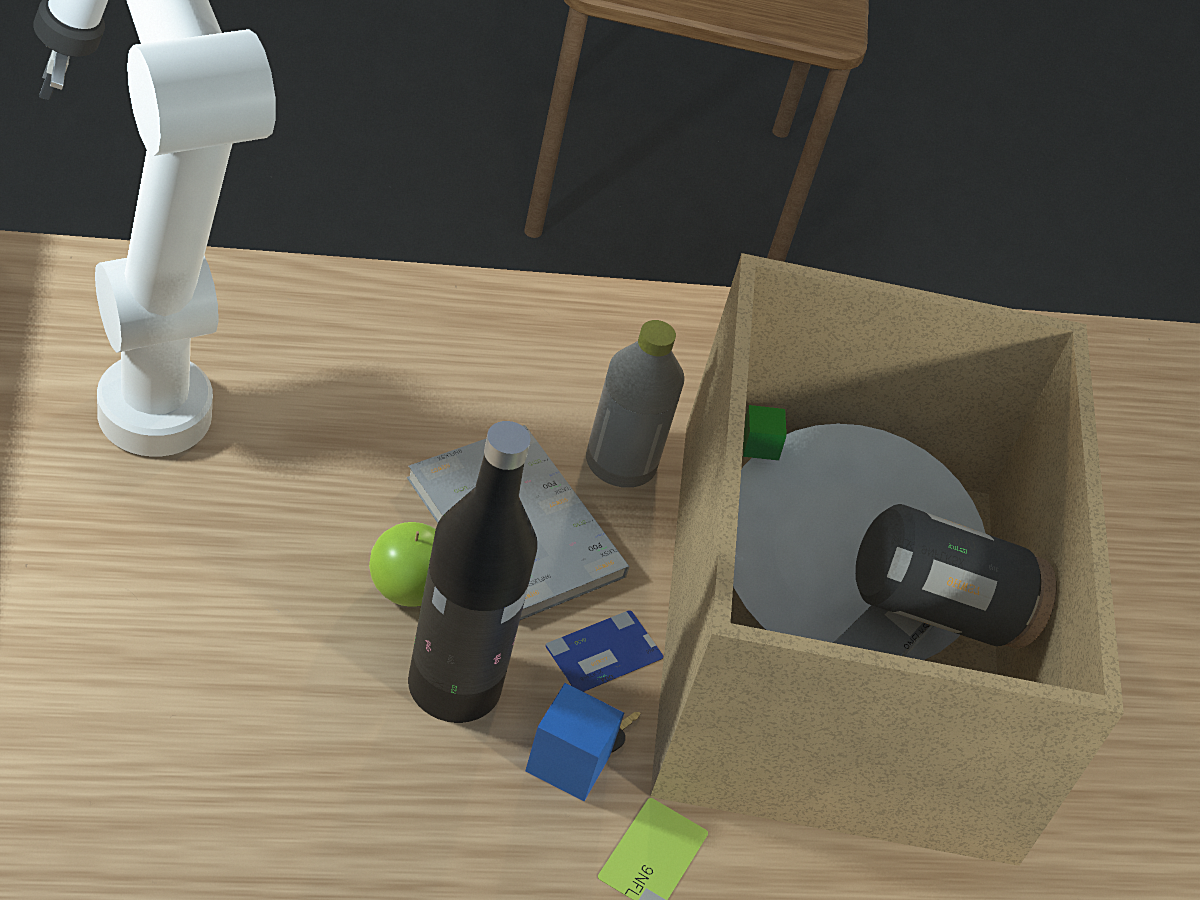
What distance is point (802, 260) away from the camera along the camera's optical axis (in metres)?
3.13

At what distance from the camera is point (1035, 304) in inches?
124.50

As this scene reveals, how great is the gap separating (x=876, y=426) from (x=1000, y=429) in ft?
0.36

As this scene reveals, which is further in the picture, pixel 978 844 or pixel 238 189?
pixel 238 189

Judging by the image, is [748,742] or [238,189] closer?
[748,742]

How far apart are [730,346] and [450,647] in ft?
1.11

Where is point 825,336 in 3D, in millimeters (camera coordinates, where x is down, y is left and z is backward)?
(-98, -194, -1676)

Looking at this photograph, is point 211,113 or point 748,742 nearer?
point 211,113

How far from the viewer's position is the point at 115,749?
4.822 feet

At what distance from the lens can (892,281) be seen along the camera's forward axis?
3136 millimetres

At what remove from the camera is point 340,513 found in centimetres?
165.6

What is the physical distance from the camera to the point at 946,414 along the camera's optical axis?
5.681ft

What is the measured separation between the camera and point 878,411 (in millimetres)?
1737

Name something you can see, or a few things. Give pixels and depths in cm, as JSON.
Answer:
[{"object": "card", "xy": [653, 853], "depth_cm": 149.3}, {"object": "bottle", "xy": [475, 588], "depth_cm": 140.9}]

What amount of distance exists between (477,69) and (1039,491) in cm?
188.0

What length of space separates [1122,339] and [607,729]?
0.80m

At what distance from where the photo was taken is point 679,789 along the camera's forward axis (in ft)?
4.97

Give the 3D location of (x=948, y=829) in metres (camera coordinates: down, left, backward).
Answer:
(0.296, -0.272, -1.518)
